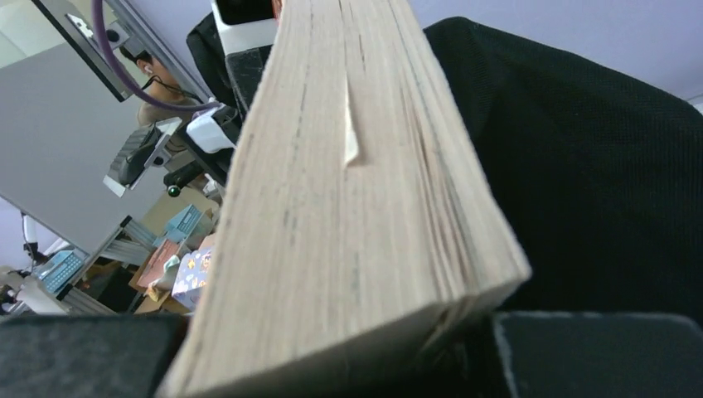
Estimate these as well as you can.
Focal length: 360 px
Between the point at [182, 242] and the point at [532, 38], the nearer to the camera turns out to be the point at [532, 38].
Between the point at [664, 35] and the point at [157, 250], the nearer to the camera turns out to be the point at [664, 35].
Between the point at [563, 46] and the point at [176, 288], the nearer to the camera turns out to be the point at [563, 46].
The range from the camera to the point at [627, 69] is 64.2 cm.
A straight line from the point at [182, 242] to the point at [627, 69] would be 213.7 cm long.
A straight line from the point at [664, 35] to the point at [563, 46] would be 15.5 cm long.
